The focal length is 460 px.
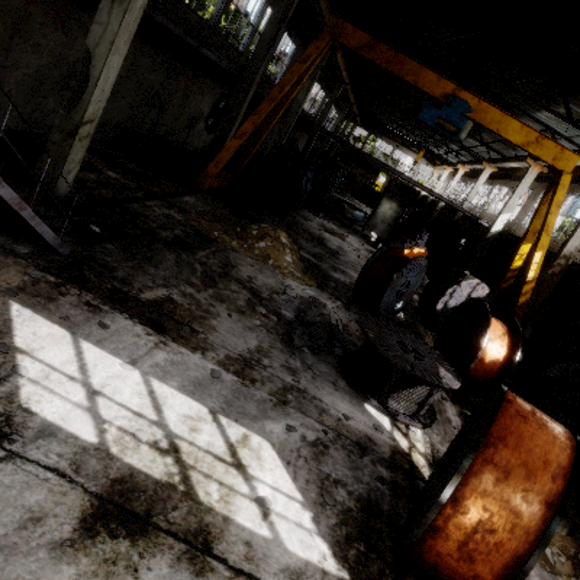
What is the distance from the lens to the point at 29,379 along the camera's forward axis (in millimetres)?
4881

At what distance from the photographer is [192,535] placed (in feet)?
13.6

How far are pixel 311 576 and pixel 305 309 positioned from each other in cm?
603

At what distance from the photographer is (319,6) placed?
17.6 meters

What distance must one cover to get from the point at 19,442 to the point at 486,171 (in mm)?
33873

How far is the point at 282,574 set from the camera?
13.8ft

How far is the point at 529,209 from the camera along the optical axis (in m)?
28.4

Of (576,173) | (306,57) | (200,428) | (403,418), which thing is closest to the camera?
(200,428)

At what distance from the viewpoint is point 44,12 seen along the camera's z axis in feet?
34.2

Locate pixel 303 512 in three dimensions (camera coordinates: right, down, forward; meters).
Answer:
(0.17, 2.30, 4.96)

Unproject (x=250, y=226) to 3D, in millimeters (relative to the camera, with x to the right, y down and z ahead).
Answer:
(-1023, -1739, 12709)

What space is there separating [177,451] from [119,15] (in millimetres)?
7201

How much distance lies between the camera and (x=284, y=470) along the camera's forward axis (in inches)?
212

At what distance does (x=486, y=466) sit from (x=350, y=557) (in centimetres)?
168

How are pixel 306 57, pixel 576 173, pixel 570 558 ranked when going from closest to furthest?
pixel 570 558 < pixel 306 57 < pixel 576 173

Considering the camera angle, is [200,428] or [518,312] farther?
[518,312]

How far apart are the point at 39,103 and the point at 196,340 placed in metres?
8.62

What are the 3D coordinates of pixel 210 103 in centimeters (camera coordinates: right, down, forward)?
(-351, -853, 2119)

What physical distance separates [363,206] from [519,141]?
29.0 meters

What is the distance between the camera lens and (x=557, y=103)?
18.3 metres

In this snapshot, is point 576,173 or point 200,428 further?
point 576,173

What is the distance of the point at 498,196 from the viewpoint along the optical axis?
37.4m

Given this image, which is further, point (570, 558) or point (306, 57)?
point (306, 57)
